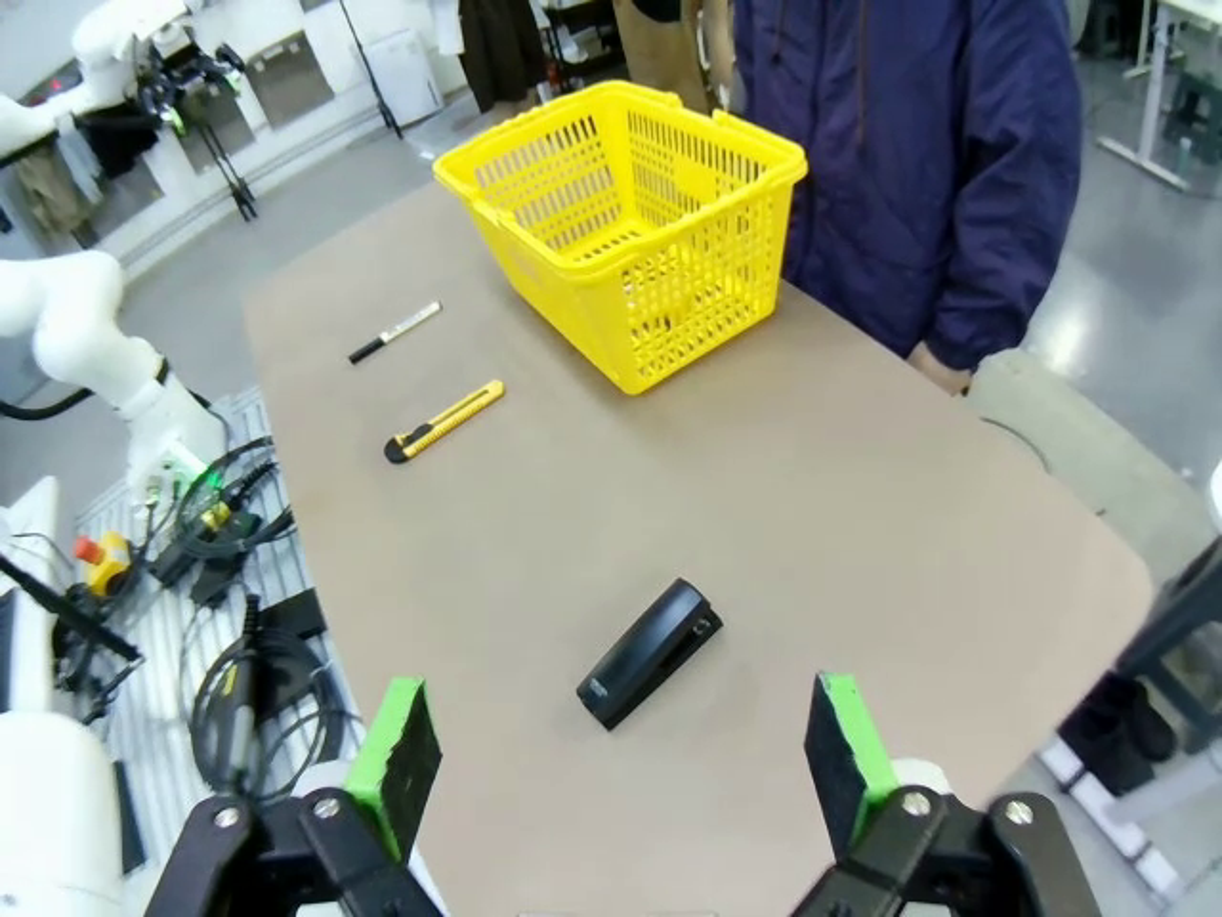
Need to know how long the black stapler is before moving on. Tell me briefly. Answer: Probably 113 millimetres.
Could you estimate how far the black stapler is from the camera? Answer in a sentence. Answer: It's roughly 473 millimetres from the lens.
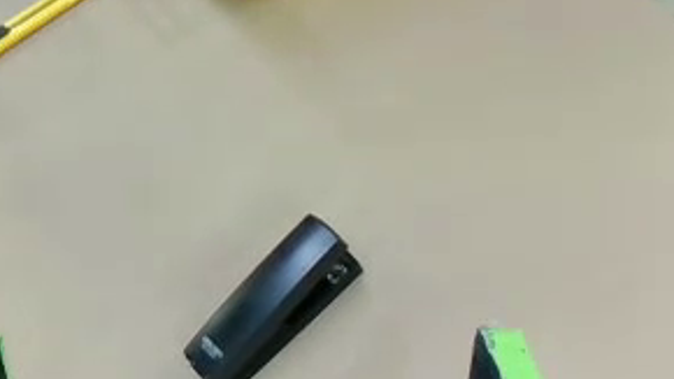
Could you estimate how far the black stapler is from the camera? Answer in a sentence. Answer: It's roughly 473 millimetres from the lens.
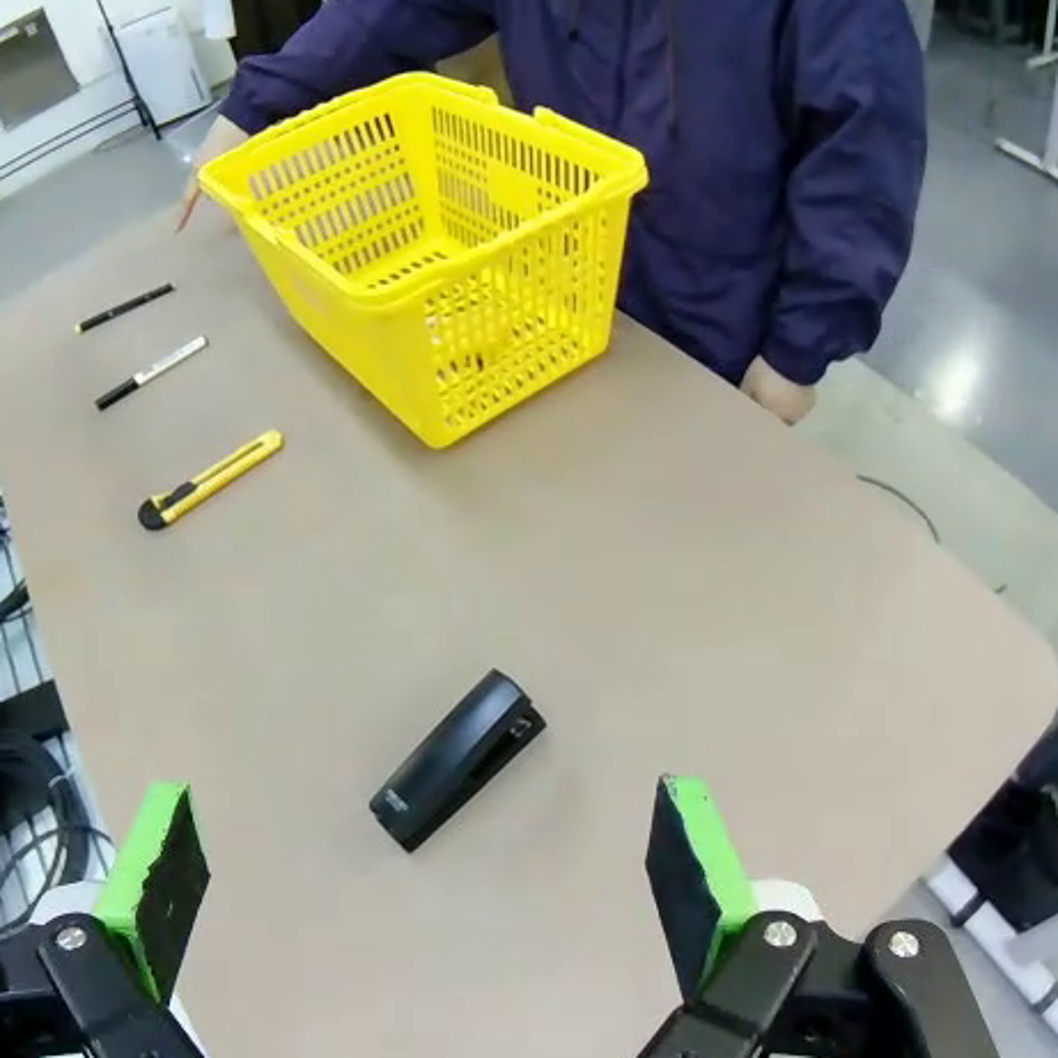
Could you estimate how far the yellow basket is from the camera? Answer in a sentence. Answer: It's roughly 858 millimetres from the lens.
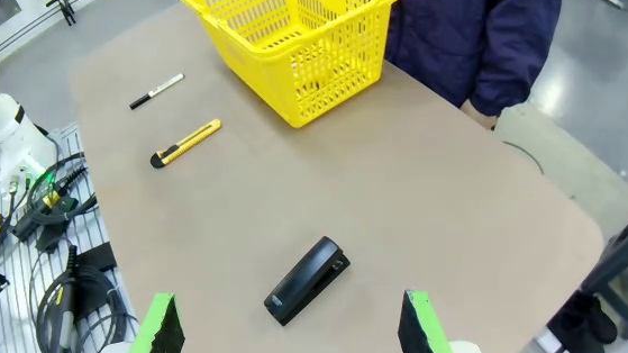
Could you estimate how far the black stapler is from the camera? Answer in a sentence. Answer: It's roughly 472 millimetres from the lens.
